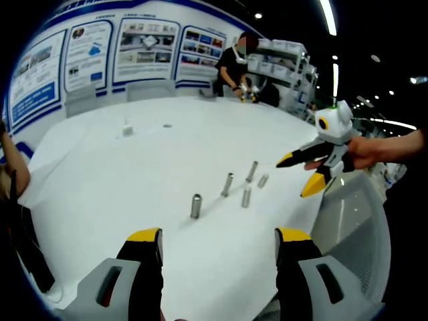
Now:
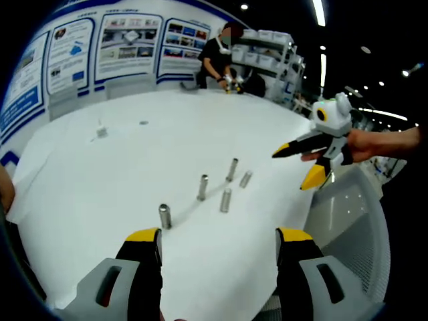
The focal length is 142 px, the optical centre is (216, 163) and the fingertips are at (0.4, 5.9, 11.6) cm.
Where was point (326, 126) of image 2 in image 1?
[327, 134]
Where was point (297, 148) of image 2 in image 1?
[301, 157]
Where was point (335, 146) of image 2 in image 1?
[336, 154]
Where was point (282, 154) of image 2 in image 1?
[286, 163]
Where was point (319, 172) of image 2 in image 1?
[319, 180]
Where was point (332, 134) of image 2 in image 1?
[333, 142]
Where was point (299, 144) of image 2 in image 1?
[302, 153]
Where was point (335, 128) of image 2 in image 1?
[336, 136]
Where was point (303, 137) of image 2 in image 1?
[306, 146]
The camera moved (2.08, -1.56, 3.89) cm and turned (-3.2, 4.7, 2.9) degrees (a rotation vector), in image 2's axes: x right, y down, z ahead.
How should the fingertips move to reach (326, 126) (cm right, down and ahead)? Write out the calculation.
Same point in image 1: (327, 134)
Lens distortion: too large to triangulate
Depth by eye ≈ 20.3 cm
Right of the camera ≈ 20.8 cm
Down from the camera ≈ -7.1 cm
From the fingertips = (right, down, depth) - fingertips = (20.8, -7.1, 20.3) - (0.4, 5.9, 11.6) = (20.4, -13.0, 8.7) cm
If I closed now, would that point be between the fingertips? no
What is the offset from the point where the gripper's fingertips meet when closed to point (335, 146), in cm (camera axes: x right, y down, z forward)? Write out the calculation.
Same point in image 1: (336, 154)
Lens distortion: too large to triangulate
Depth by eye ≈ 18.1 cm
Right of the camera ≈ 20.7 cm
Down from the camera ≈ -3.1 cm
From the fingertips = (right, down, depth) - fingertips = (20.7, -3.1, 18.1) - (0.4, 5.9, 11.6) = (20.3, -9.0, 6.5) cm
If I closed now, would that point be between the fingertips? no
